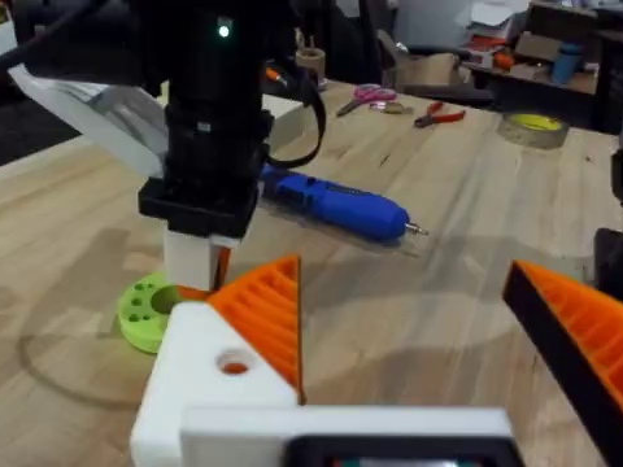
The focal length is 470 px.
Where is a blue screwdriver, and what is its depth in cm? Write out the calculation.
Pixel: (336, 205)
Endpoints: (332, 225), (344, 186)
Apparent size = √((344 - 332)² + (225 - 186)²) = 41 px
Actual size ≈ 4.4 cm
Depth = focal length · actual size / apparent size = 470 · 4.4 / 41 = 50.4 cm
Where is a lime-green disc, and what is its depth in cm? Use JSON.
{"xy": [147, 313], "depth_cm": 37.5}
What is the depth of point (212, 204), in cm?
28.4
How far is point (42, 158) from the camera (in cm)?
64.4
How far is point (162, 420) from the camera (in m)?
0.110
